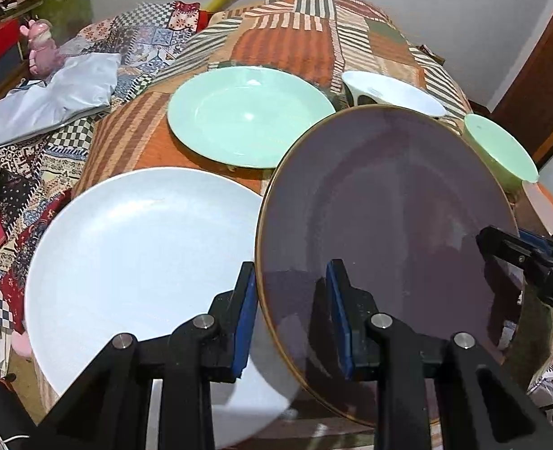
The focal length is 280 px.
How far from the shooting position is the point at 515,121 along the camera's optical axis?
1472 mm

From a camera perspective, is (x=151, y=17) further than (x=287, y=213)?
Yes

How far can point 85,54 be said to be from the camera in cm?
61.0

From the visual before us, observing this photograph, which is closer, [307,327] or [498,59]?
[307,327]

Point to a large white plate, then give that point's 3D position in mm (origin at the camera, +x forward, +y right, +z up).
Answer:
(137, 282), at (164, -92, -39)

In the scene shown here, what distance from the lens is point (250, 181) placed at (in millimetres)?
233

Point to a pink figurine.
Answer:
[40, 45]

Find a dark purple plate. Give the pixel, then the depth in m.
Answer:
[385,223], 0.145 m

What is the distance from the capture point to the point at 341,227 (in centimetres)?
13.6

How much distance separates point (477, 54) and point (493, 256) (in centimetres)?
220.7

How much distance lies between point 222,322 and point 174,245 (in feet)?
0.383

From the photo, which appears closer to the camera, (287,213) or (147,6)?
(287,213)

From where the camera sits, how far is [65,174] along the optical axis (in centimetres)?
42.6

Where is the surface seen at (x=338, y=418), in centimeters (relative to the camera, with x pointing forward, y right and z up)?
(13.1, 3.4, -11.5)

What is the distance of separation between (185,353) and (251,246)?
129mm

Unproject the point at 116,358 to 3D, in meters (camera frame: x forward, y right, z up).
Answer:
(0.062, -0.045, -0.038)

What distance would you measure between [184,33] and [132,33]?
192 millimetres

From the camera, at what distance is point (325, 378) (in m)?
0.104

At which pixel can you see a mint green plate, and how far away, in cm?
[245,115], 28.3 cm

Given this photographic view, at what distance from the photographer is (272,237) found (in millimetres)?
121

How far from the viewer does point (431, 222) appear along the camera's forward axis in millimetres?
153
